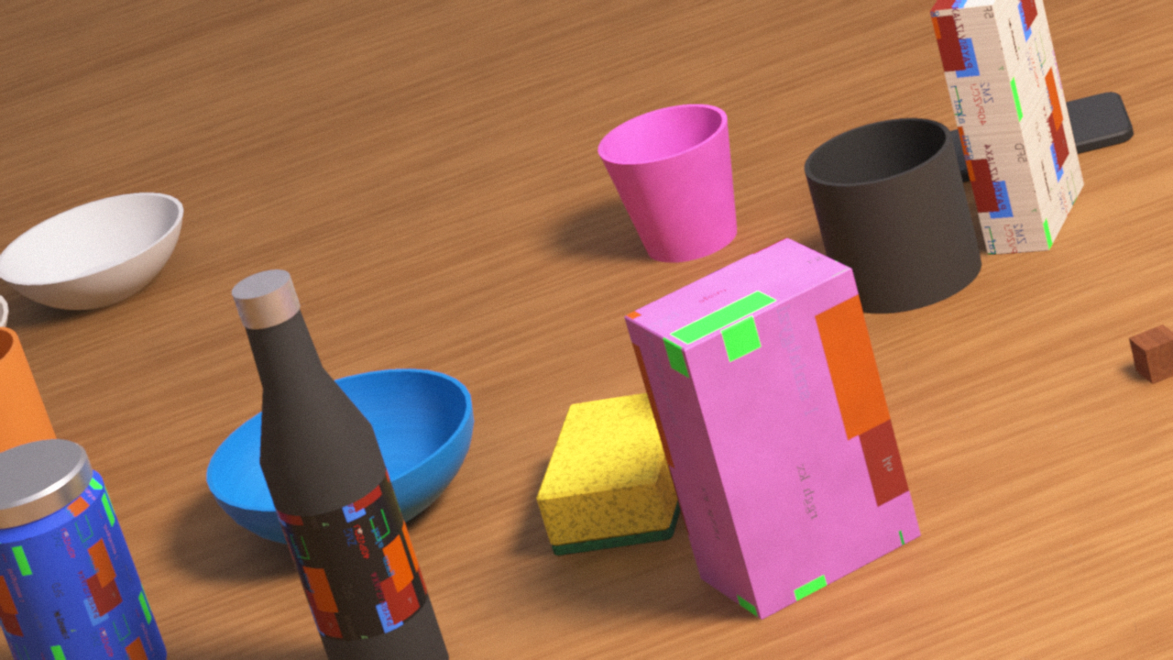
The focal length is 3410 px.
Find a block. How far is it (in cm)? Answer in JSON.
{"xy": [1153, 353], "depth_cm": 182.8}
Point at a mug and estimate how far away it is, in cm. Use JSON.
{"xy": [895, 213], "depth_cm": 196.5}
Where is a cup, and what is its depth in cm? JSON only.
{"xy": [675, 180], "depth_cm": 210.3}
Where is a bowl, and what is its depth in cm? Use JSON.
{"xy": [94, 251], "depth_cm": 239.1}
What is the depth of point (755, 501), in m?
1.701
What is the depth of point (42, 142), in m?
2.661
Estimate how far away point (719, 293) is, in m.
1.704
